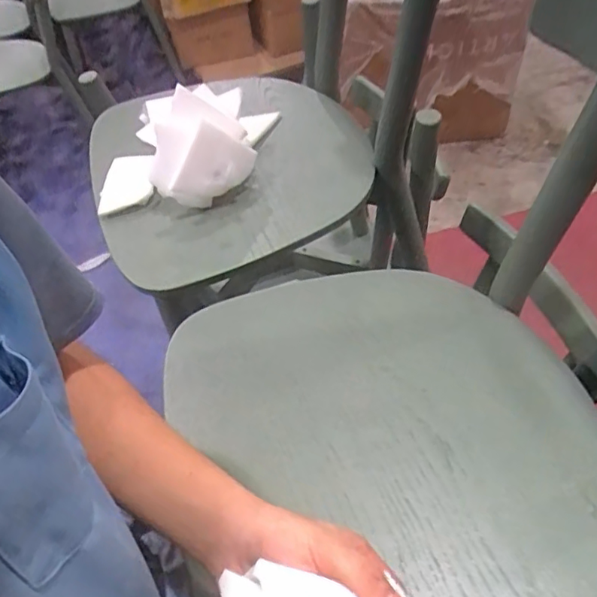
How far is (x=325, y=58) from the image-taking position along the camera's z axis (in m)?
0.924

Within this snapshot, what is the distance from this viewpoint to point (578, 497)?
1.545ft

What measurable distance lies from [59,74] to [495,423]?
250.7 centimetres

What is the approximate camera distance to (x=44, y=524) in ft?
0.890

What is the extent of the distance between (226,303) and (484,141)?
1.992 metres

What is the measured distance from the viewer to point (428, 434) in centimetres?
54.4

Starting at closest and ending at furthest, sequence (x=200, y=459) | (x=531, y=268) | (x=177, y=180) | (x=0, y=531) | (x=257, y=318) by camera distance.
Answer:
(x=0, y=531) → (x=200, y=459) → (x=531, y=268) → (x=257, y=318) → (x=177, y=180)

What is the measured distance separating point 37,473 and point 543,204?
0.460m

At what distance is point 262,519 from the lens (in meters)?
0.371

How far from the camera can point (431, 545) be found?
0.468m

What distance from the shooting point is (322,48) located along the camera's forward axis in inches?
35.99

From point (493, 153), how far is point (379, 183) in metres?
1.720

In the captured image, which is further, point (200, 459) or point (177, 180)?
point (177, 180)

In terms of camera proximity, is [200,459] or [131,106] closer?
[200,459]

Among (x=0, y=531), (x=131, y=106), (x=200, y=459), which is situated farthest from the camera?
(x=131, y=106)

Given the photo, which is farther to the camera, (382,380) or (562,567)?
(382,380)

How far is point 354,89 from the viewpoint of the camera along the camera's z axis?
151.0cm

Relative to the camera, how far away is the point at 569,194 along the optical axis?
47.9 cm

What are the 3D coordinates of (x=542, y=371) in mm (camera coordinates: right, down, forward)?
(251, 75, 556)

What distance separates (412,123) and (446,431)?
22.94 inches

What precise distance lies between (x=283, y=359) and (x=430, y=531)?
22.9cm

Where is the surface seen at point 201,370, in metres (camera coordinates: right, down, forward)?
(-0.106, 0.079, 0.593)

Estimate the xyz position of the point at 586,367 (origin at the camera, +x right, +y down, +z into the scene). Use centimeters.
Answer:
(33.7, 8.1, 63.4)
